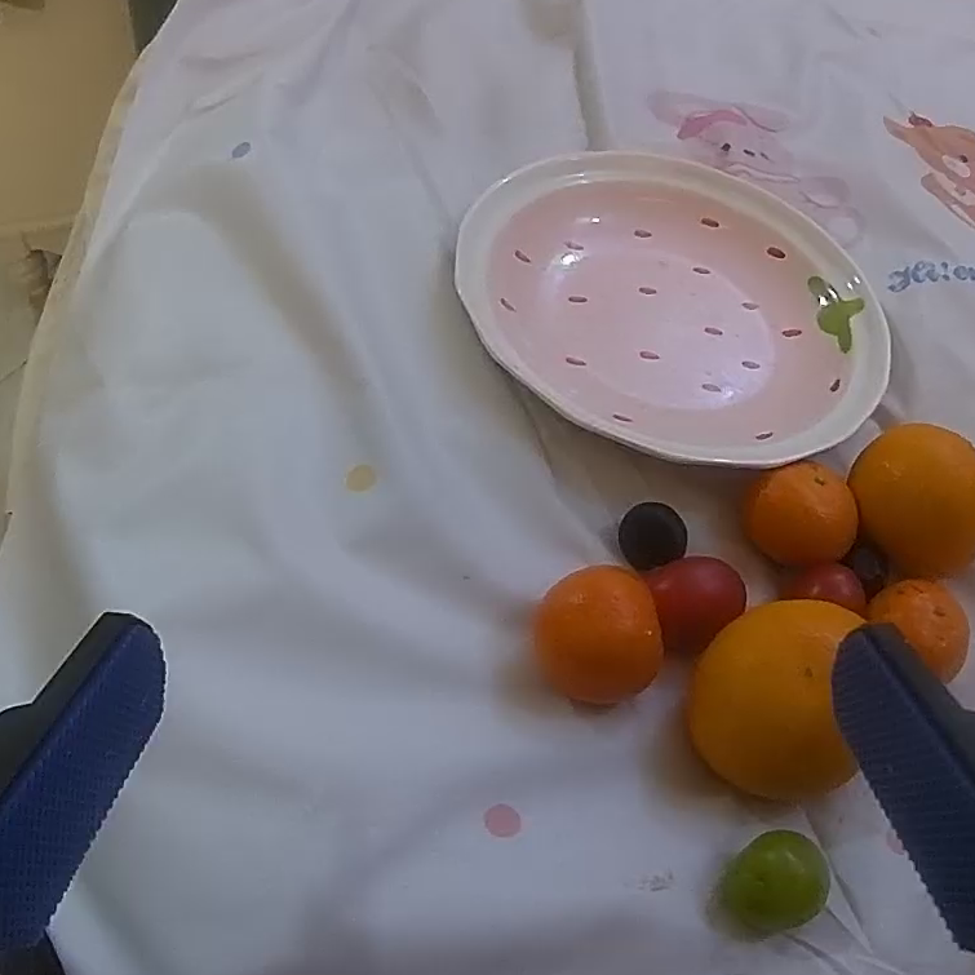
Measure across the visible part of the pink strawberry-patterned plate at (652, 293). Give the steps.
True span ≈ 19.8 cm
Edges: (460, 232), (886, 384)
Apparent span = √((886 - 460)² + (384 - 232)²) = 452 px
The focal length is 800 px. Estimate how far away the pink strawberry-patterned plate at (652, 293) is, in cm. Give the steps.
Distance = focal length × true span / apparent span = 800 × 19.8 / 452 = 35.0 cm
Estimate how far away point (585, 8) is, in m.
0.477
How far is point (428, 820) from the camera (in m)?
0.193
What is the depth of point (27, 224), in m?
0.899
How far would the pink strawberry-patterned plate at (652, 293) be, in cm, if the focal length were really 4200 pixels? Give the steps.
Distance = focal length × true span / apparent span = 4200 × 19.8 / 452 = 184.0 cm
